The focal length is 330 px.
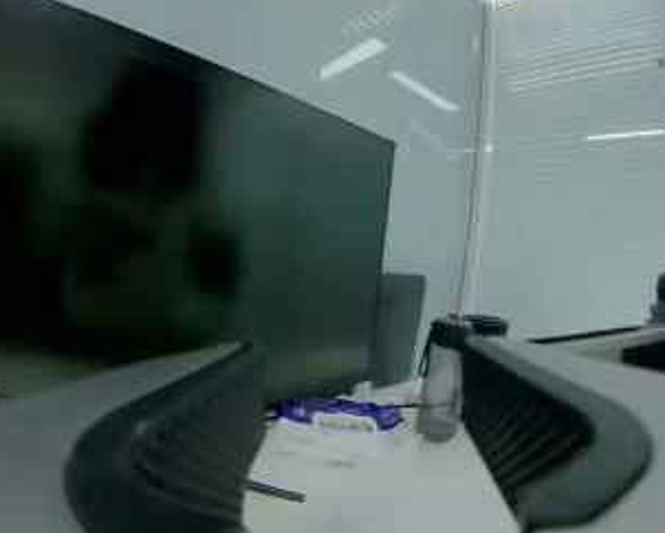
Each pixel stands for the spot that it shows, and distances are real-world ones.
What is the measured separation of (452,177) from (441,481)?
655 millimetres

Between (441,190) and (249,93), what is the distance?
0.58m

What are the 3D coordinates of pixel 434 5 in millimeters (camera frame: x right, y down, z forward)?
(262, -665, 655)

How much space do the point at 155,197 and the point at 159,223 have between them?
2.4cm

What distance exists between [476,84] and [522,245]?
1.588 ft

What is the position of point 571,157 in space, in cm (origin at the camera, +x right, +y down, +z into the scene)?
(57.5, -23.7, 64.9)

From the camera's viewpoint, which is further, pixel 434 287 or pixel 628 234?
pixel 434 287

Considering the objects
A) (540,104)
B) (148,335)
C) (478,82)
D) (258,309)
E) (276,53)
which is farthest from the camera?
(478,82)

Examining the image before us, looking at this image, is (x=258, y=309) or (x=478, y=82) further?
(x=478, y=82)

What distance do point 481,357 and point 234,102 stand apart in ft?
1.07

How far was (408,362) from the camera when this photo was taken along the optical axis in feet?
2.35

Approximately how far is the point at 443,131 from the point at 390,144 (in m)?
0.37

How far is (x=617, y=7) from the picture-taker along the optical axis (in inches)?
19.21

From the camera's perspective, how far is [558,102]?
2.168 ft

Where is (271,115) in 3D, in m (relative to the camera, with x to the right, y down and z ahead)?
(-0.070, -0.164, 0.337)

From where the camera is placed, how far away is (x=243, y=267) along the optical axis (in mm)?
349

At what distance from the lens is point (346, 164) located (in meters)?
0.41

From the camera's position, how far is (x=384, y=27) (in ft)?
1.88

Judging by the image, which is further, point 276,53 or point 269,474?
point 276,53

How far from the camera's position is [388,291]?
638 mm

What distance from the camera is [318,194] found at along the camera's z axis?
0.39 m

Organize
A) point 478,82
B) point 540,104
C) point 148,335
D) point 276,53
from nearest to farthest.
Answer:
point 148,335 < point 276,53 < point 540,104 < point 478,82

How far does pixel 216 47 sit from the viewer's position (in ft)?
1.33
